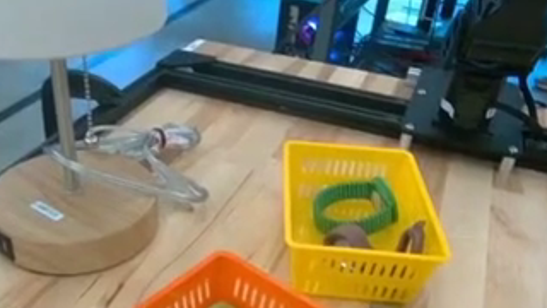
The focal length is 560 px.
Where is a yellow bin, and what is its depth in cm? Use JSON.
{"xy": [378, 274], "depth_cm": 39.5}
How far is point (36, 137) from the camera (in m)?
2.421
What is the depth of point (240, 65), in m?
0.745
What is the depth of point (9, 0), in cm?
30.8
